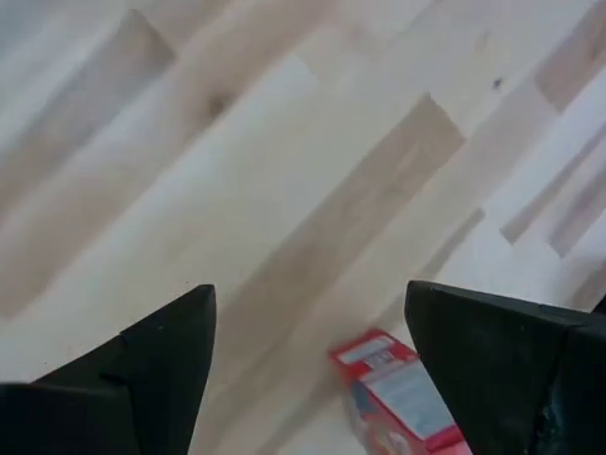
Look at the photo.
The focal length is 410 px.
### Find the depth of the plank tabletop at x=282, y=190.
0.295 m.

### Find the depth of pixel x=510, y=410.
0.071 m.

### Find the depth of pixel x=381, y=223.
0.322 m.

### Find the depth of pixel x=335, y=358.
0.303 m.

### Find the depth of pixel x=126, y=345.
0.068 m.

